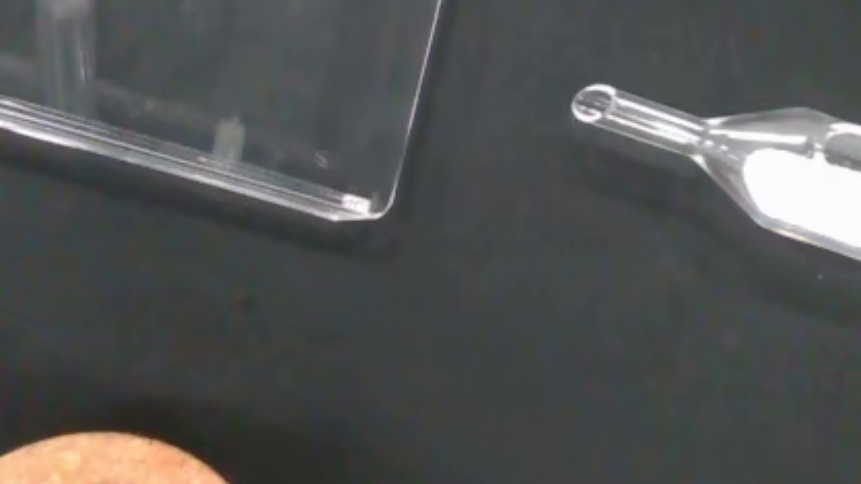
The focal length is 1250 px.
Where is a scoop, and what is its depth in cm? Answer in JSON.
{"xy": [843, 188], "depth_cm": 35.4}
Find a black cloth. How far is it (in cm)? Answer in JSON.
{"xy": [577, 394], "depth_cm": 32.2}
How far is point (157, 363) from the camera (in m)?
0.299
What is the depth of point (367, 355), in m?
0.312
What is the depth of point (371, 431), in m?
0.306
